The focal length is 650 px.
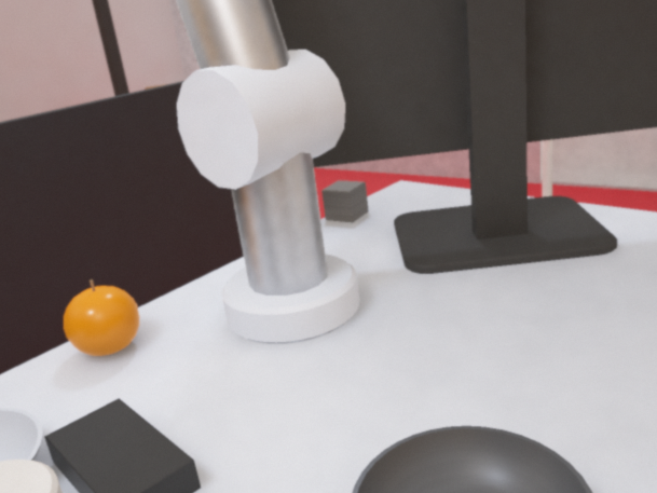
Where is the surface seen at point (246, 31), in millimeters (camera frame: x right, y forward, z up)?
(-64, 504, 166)

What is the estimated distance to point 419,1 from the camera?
635 mm

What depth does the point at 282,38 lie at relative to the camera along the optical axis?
0.533m

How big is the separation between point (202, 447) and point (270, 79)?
0.277m

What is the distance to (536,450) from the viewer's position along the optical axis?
0.365m

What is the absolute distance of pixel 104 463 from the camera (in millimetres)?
409

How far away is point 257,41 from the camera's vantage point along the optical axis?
508 millimetres

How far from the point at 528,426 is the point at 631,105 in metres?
0.407

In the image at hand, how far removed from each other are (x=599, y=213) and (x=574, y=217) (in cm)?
5.0

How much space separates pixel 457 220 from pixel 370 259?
125 mm

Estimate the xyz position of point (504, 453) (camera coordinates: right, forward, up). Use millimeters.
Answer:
(102, 376, -120)

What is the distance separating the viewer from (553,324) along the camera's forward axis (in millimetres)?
539

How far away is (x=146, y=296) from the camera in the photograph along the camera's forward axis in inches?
43.23

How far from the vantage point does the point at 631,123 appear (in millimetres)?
679

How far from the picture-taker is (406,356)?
52.2 cm

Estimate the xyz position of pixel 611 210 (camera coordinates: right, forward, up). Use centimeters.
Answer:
(33.1, 75.6, 4.2)
